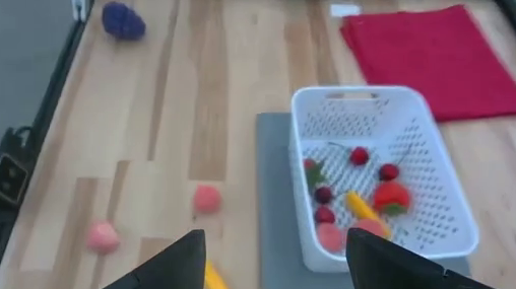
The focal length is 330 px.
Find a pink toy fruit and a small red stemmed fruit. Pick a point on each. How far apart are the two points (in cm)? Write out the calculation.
Pink toy fruit: at (104, 241), depth ≈ 33.6 cm
Small red stemmed fruit: at (388, 172), depth ≈ 39.1 cm
Gap in the image plane ≈ 32.3 cm
Depth gap = 39.1 - 33.6 = 5.5 cm
Distance = √(gap in the image plane² + depth gap²) = √(32.3² + 5.5²) = 32.8 cm
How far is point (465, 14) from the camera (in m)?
0.575
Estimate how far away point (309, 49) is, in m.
0.521
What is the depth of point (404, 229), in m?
0.371
